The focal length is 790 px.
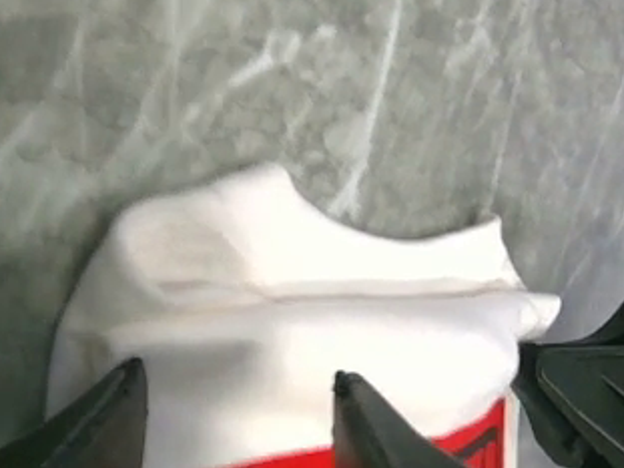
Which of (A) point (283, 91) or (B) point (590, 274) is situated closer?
(A) point (283, 91)

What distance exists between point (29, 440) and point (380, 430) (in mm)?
48

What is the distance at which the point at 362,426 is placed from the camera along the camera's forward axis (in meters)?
0.11

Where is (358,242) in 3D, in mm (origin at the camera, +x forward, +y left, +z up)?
(222, -13, -3)

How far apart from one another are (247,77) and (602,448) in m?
0.27

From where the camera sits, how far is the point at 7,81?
12.3 centimetres

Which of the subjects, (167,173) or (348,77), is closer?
(167,173)

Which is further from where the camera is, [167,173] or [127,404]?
[167,173]

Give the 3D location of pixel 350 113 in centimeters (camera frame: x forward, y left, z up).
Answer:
(21.3, -1.0, 3.2)

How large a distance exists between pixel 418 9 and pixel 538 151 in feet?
0.48

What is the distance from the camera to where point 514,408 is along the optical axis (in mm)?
376

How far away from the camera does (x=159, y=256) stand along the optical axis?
155mm

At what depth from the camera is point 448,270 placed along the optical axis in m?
0.28

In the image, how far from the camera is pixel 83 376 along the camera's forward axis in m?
0.15

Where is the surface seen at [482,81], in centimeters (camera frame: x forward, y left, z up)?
(28.5, -6.0, 5.3)

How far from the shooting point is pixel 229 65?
16.7 cm

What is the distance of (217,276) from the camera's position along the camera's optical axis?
17.1cm

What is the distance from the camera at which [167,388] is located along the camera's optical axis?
6.22 inches

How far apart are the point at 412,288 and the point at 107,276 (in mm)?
132

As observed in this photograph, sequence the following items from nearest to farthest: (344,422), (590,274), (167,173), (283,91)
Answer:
1. (344,422)
2. (167,173)
3. (283,91)
4. (590,274)

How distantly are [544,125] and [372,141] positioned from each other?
6.21 inches

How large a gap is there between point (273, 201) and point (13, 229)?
6.8 centimetres

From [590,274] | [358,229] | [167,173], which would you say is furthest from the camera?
[590,274]
